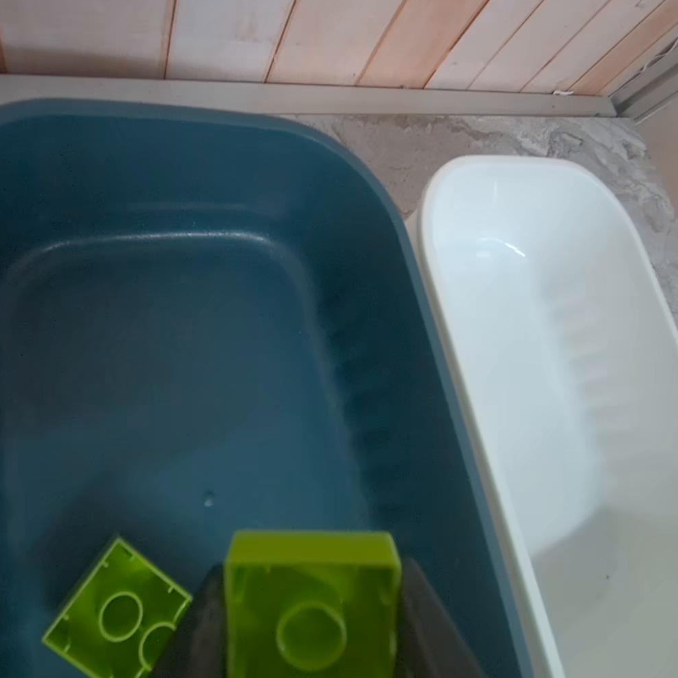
How far is the fingertip position from the lime green lego at 112,629? About 8.7 centimetres
